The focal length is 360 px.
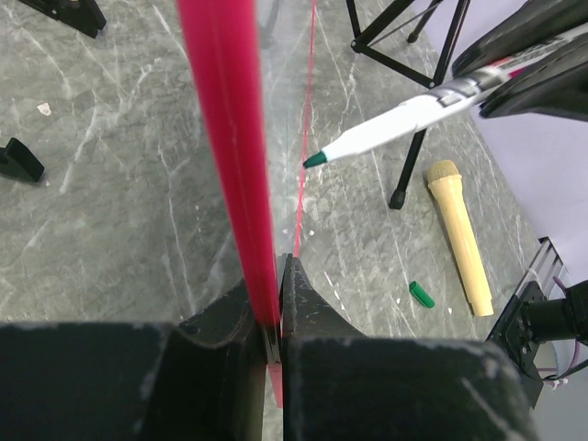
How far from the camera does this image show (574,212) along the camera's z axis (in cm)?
74.8

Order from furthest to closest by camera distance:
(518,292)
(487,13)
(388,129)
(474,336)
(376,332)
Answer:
(487,13), (518,292), (474,336), (376,332), (388,129)

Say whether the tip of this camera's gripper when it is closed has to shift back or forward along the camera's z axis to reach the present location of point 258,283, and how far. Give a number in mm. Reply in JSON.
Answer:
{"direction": "back", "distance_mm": 72}

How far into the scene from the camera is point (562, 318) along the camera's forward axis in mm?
539

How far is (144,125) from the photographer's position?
0.314m

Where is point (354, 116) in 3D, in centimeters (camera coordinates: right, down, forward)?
(8.7, -15.1, 51.0)

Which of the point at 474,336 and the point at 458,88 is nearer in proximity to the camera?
the point at 458,88

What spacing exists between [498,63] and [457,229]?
1.487 feet

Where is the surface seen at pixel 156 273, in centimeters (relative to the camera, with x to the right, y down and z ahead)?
(-10.6, 3.9, 27.8)

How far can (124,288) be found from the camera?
261mm

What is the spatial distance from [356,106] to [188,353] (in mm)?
530

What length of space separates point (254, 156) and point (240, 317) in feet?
0.149

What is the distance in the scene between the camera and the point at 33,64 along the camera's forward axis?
0.904 ft

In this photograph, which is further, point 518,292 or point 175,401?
point 518,292

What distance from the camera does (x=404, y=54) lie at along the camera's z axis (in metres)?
0.682

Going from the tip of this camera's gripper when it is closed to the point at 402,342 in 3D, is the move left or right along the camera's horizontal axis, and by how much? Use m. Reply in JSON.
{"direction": "right", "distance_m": 0.017}

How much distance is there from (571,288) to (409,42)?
0.530 metres

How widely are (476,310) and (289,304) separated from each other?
50.0 centimetres

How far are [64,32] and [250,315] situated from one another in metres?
0.332

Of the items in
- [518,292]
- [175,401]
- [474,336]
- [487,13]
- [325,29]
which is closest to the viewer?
[175,401]

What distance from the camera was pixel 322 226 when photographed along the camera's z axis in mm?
400

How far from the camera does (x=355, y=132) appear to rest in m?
0.102

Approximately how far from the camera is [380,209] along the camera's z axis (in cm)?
47.3

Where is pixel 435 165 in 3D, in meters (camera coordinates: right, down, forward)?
(0.219, -0.087, 0.548)

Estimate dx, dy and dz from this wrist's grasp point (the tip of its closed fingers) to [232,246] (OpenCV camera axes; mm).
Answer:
(-48, 4, 176)

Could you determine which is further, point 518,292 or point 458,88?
point 518,292

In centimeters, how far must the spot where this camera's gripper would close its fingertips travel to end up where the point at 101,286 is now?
16.8
